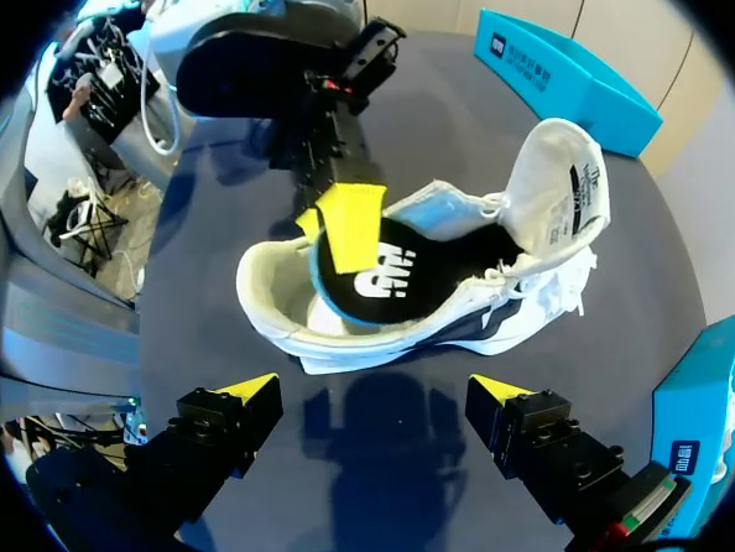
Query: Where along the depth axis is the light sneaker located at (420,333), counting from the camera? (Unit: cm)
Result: Approximately 13 cm
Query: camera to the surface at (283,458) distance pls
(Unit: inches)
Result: Approximately 7 in
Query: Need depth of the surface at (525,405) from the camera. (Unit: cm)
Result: Approximately 6 cm
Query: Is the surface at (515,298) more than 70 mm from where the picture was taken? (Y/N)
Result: Y
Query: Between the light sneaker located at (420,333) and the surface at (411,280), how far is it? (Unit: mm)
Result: Approximately 29 mm
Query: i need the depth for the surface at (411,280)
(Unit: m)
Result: Approximately 0.14 m
